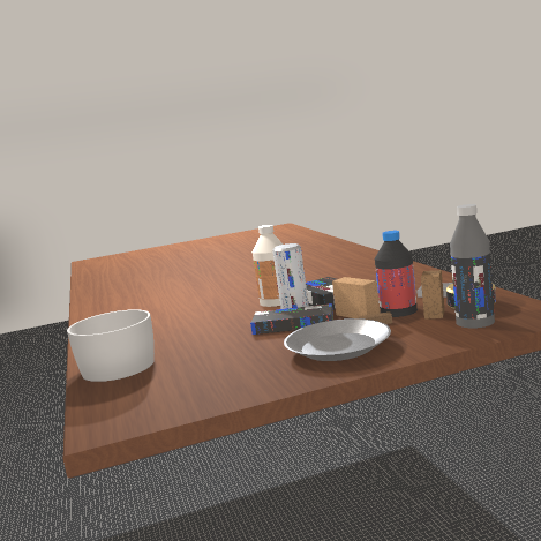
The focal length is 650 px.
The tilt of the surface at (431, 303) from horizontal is 90°.
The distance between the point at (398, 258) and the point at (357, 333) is 15.6 cm.
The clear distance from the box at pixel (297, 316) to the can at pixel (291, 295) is 0.7 cm.
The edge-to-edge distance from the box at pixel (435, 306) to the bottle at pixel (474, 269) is 2.9 cm.
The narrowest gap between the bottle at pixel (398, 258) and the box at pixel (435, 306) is 1.9 cm.
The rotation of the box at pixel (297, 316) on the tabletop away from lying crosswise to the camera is 7°.
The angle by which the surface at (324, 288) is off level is 1°.
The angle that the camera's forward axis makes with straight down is 78°.
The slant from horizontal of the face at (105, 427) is 0°.
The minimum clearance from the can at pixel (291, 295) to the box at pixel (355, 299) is 6.0 cm.
